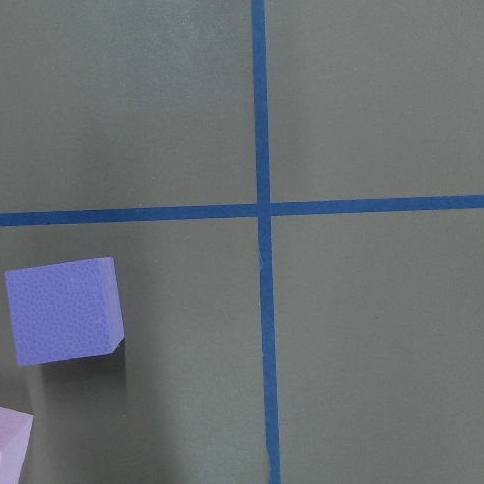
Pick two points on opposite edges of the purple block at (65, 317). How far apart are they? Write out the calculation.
Physical size ≈ 5.9 cm
Edge pixels: (58, 265), (72, 357)
Apparent size = sqrt((72 - 58)^2 + (357 - 265)^2) = 93 px
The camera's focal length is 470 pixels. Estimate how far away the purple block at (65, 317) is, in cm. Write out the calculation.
Distance = focal length * physical size / apparent size = 470 * 5.9 / 93 = 29.8 cm
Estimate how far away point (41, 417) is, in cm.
35.4
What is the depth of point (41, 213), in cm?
35.3
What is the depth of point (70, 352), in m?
0.292
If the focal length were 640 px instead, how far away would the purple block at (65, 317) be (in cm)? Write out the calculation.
Distance = focal length * physical size / apparent size = 640 * 5.9 / 93 = 40.6 cm
